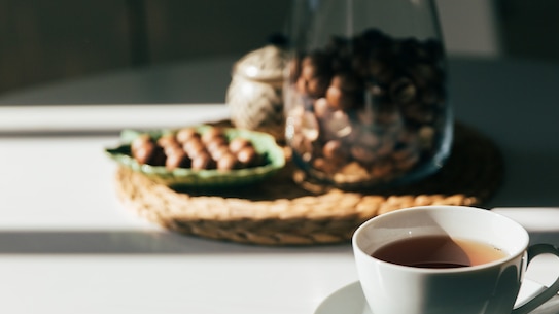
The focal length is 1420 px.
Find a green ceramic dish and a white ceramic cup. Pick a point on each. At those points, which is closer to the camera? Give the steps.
Green ceramic dish: at (204, 175), depth ≈ 112.1 cm
White ceramic cup: at (449, 292), depth ≈ 82.8 cm
Comparison: 82.8 < 112.1
Closer: white ceramic cup
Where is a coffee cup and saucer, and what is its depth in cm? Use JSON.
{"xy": [446, 303], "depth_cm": 83.2}
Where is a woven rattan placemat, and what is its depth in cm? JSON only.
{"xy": [305, 207], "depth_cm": 110.2}
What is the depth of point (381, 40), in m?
1.126
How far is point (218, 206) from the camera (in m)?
1.105
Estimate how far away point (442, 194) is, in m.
1.128
